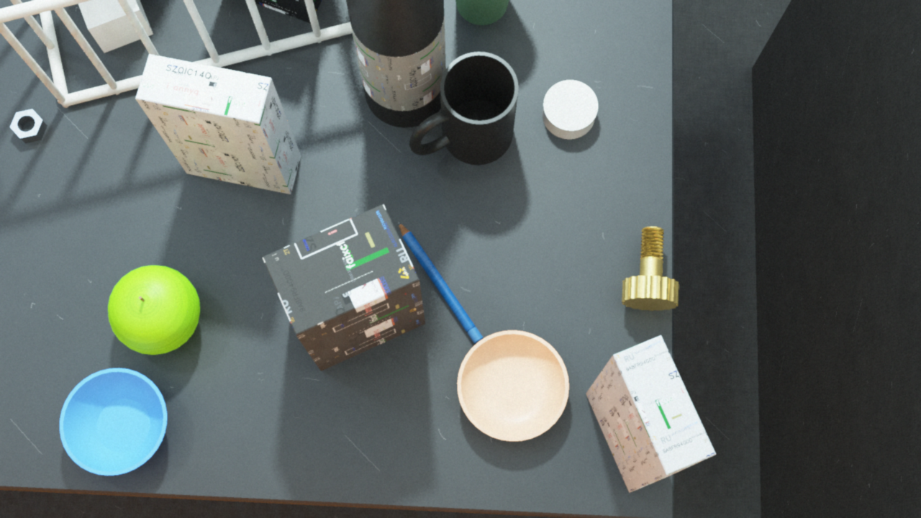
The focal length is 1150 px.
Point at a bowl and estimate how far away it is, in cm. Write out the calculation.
Position in the image: (513, 385)
Opposite edges: (457, 385), (568, 385)
Apparent size = 568 - 457 = 111 px
True size ≈ 9.4 cm
Depth = focal length * true size / apparent size = 1150 * 9.4 / 111 = 97.4 cm
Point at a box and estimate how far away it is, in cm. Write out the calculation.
Position in the image: (647, 415)
Opposite edges: (619, 352), (672, 473)
Apparent size = sqrt((672 - 619)^2 + (473 - 352)^2) = 132 px
True size ≈ 9.1 cm
Depth = focal length * true size / apparent size = 1150 * 9.1 / 132 = 79.3 cm
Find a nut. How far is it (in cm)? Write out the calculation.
Position in the image: (24, 119)
Opposite edges: (16, 113), (41, 140)
Apparent size = sqrt((41 - 16)^2 + (140 - 113)^2) = 37 px
True size ≈ 3.4 cm
Depth = focal length * true size / apparent size = 1150 * 3.4 / 37 = 105.7 cm
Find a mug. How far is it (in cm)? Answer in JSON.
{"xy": [475, 99], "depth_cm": 105.7}
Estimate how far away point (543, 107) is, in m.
1.040
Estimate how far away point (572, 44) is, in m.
1.077
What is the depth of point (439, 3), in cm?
88.0
